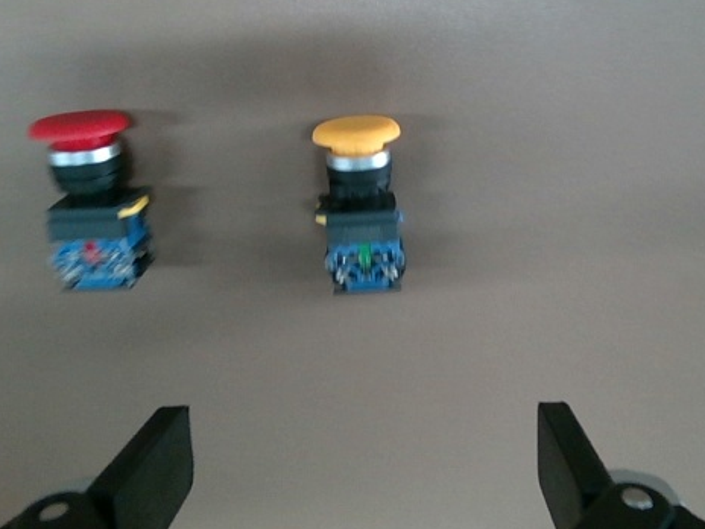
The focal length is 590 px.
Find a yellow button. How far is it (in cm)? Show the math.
Location: (363, 136)
Opposite edges: (313, 136), (398, 136)
Span in pixels = 398 - 313 = 85 px
Actual span ≈ 3.8 cm
Depth = focal length * actual span / span in pixels = 590 * 3.8 / 85 = 26.4 cm
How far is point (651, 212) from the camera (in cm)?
30.8
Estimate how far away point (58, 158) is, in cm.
25.5
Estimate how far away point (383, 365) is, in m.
0.325
